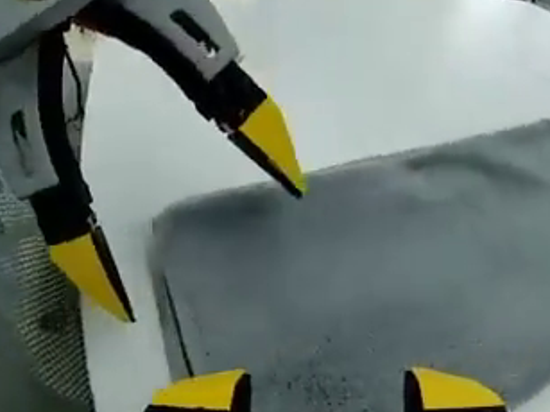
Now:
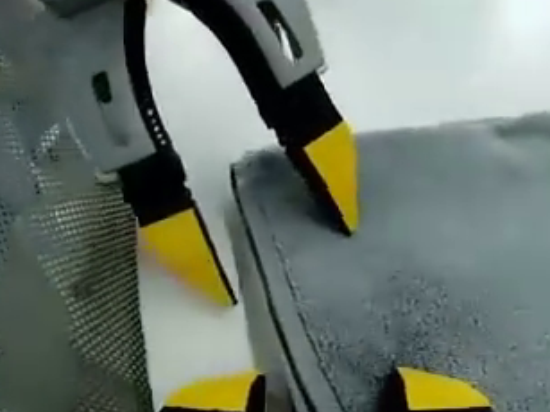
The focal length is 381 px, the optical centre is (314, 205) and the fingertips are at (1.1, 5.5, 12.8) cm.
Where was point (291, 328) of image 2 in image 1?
[197, 361]
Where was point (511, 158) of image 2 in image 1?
[424, 190]
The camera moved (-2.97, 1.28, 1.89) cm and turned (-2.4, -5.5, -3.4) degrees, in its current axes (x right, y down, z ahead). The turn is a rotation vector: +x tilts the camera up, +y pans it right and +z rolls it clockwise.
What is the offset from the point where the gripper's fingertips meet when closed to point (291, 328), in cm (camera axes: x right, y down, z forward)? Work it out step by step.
Same point in image 1: (197, 361)
Lens distortion: too large to triangulate
Depth ≈ 13.3 cm
Right of the camera ≈ -0.9 cm
Down from the camera ≈ 4.5 cm
Offset = (right, down, depth) − fingertips = (-0.9, 4.5, 13.3) − (1.1, 5.5, 12.8) = (-2.0, -1.0, 0.5) cm
Is that point where the fingertips would close? maybe
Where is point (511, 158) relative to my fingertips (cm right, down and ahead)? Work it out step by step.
Same point in image 1: (424, 190)
Lens distortion: too large to triangulate
Depth ≈ 20.9 cm
Right of the camera ≈ 12.0 cm
Down from the camera ≈ -2.8 cm
Offset = (right, down, depth) − fingertips = (12.0, -2.8, 20.9) − (1.1, 5.5, 12.8) = (10.9, -8.3, 8.1) cm
Is that point where the fingertips would close? no
